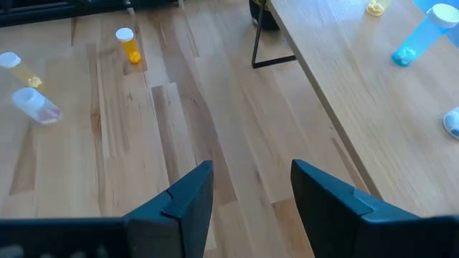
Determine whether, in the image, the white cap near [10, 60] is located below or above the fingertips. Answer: above
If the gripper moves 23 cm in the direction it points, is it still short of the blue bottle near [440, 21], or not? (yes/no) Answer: no
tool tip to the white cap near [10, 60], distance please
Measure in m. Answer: 0.405 m
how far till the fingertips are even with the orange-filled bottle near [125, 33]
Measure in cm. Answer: 31.7 cm
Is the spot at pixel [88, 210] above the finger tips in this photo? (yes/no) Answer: no
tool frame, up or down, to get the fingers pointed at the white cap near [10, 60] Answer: up
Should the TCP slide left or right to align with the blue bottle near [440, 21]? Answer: right
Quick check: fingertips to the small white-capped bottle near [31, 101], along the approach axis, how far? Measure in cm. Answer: 21.4 cm
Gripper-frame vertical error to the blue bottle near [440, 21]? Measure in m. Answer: up: 0.075 m
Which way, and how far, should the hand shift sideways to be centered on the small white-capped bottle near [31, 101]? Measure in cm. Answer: left: 29.2 cm
